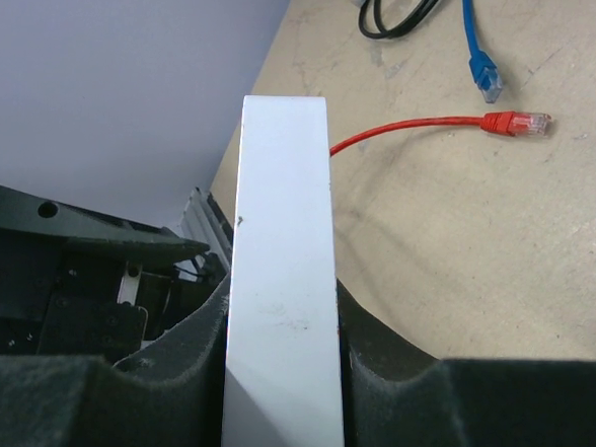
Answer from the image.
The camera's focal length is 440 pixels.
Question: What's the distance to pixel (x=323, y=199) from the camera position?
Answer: around 9.9cm

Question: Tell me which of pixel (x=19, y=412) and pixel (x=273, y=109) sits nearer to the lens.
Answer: pixel (x=19, y=412)

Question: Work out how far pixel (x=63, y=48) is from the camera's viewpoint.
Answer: around 60.0cm

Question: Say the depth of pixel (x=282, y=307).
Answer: around 8.5cm

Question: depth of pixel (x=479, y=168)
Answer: around 28.8cm

